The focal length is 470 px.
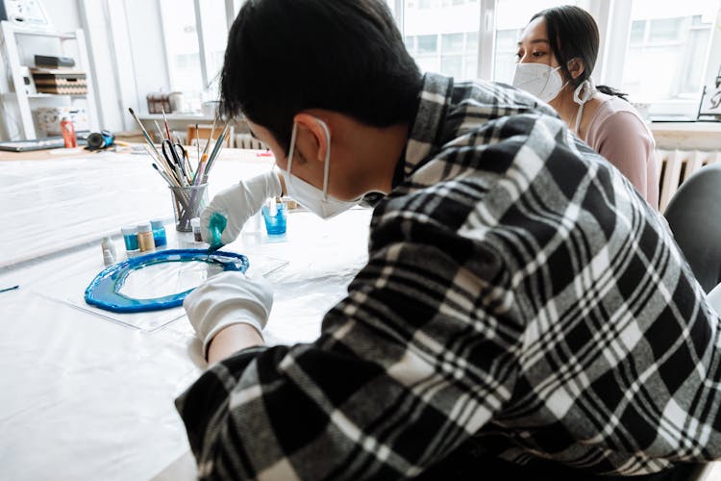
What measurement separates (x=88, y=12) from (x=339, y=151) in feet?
13.2

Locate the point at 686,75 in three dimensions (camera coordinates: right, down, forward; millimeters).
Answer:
(1682, -849, 2422)

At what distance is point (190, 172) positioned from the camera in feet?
3.69

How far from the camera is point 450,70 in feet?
9.69

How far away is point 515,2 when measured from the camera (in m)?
2.65

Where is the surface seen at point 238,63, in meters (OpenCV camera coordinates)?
(-0.14, -0.20, 0.53)

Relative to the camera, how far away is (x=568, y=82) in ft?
4.84

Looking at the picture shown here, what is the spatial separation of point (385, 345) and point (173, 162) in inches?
35.5

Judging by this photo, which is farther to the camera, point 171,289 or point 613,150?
point 613,150

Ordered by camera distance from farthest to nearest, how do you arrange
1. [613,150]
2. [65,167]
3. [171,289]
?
[65,167]
[613,150]
[171,289]

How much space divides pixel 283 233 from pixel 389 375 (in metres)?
0.79

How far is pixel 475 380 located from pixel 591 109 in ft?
4.53

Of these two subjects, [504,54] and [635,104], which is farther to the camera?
[504,54]

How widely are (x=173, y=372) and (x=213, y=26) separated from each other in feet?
12.7

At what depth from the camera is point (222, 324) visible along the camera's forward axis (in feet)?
1.94

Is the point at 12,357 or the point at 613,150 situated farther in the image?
the point at 613,150

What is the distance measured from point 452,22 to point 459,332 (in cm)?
289

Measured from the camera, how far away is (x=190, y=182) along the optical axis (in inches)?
43.6

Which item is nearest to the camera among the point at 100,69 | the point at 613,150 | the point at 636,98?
the point at 613,150

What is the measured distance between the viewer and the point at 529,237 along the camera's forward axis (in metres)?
0.37

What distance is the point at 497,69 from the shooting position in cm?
285

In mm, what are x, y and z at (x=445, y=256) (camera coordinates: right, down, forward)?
(65, 12, 357)

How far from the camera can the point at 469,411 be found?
1.18ft
